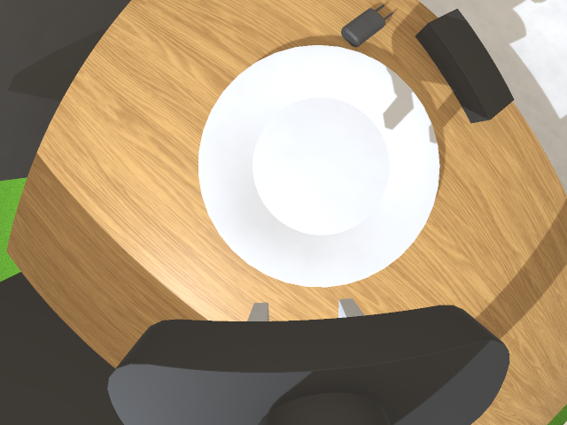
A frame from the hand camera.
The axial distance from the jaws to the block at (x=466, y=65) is 8 centimetres.
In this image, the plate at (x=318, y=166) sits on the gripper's right.
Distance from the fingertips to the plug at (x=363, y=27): 26 centimetres.
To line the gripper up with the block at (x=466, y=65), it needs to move 17 centimetres right.
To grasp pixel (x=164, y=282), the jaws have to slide left.
